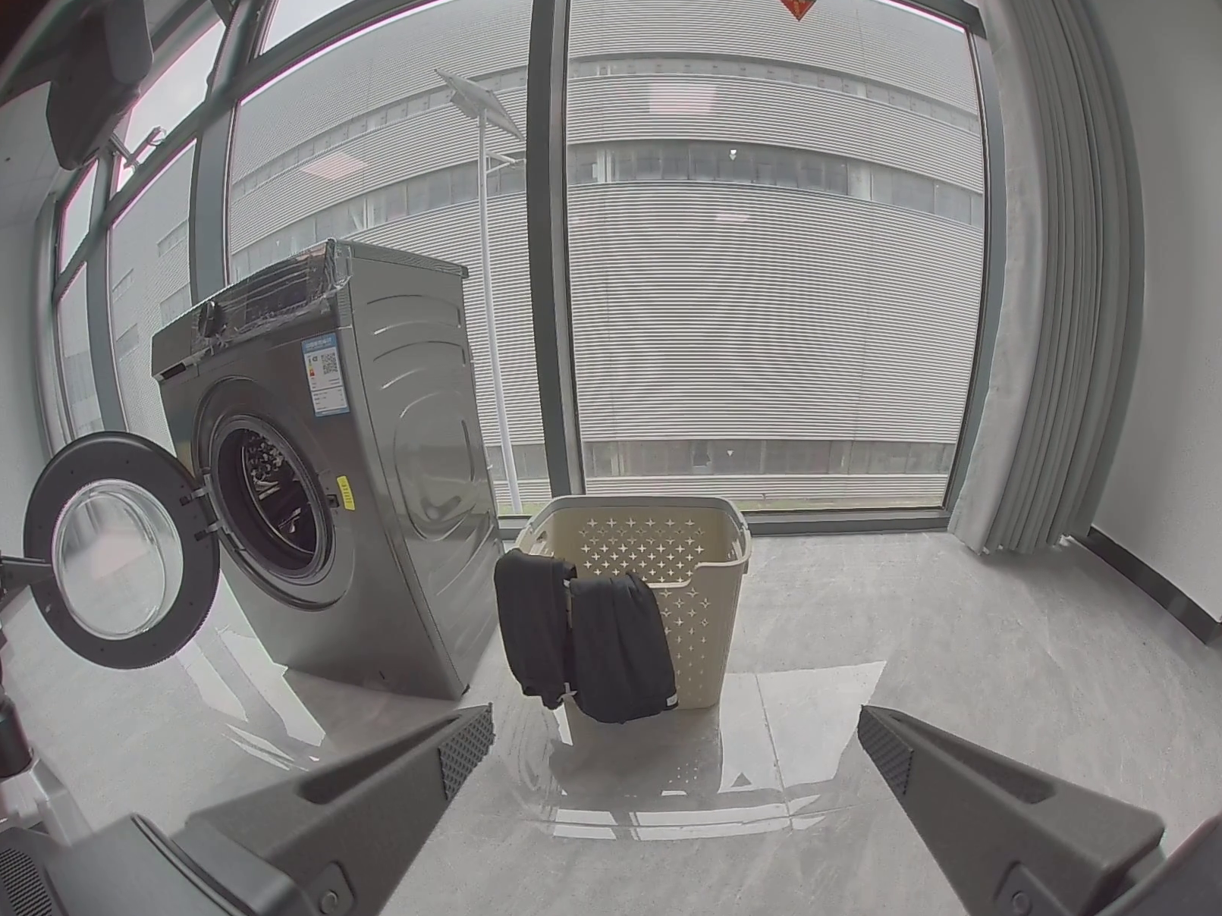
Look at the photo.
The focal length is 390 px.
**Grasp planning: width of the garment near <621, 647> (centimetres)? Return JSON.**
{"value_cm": 14.3}

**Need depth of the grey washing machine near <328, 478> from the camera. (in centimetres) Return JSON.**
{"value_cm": 49.1}

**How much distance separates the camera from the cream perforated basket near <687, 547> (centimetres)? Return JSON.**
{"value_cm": 81.8}

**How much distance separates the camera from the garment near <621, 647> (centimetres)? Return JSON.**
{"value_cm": 57.6}

